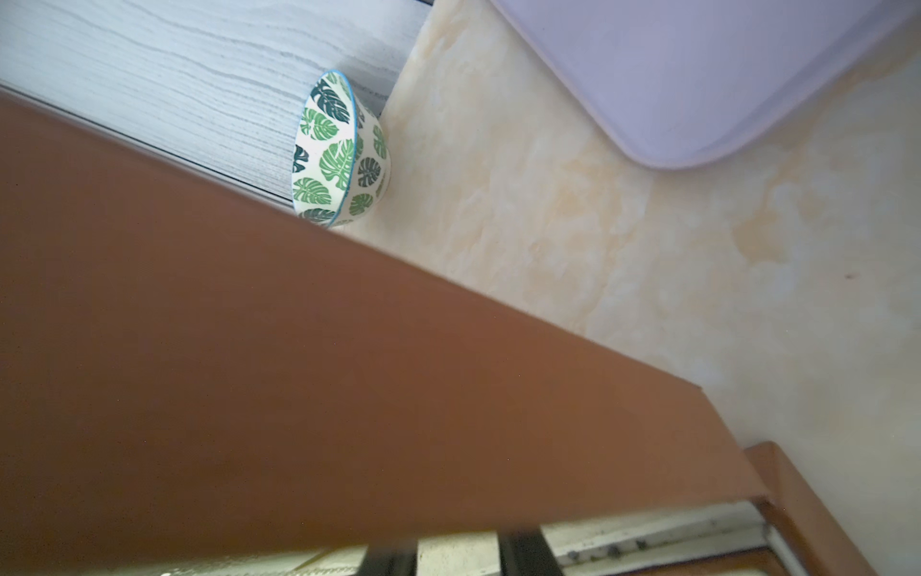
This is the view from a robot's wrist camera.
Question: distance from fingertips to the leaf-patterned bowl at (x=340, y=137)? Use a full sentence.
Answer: The straight-line distance between the gripper tips and the leaf-patterned bowl is 30.8 centimetres.

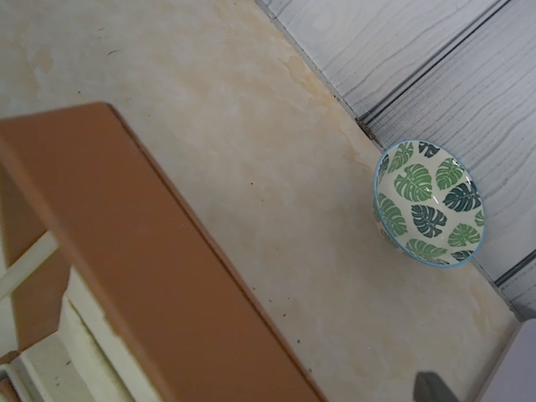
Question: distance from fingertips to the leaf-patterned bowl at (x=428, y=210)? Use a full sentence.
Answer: The straight-line distance between the gripper tips and the leaf-patterned bowl is 28.7 centimetres.

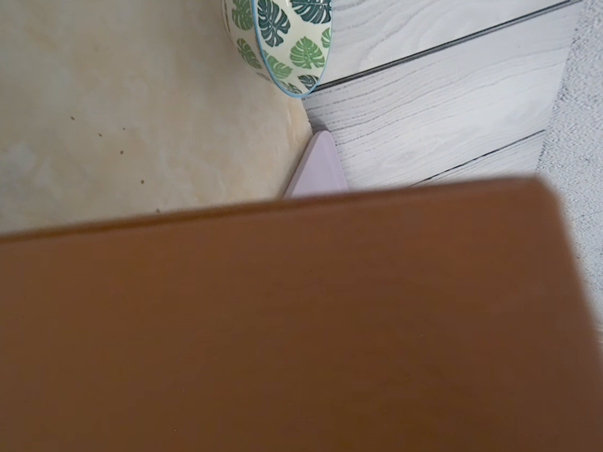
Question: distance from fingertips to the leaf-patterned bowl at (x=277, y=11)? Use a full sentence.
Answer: The straight-line distance between the gripper tips and the leaf-patterned bowl is 28.0 centimetres.

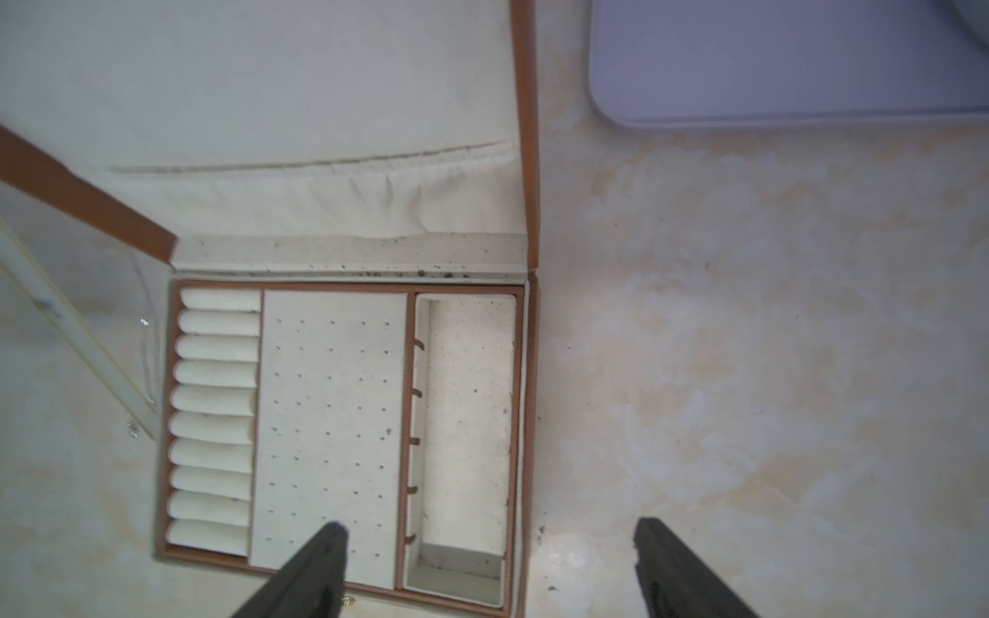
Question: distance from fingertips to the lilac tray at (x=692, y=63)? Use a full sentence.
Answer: The straight-line distance between the gripper tips and the lilac tray is 26.9 centimetres.

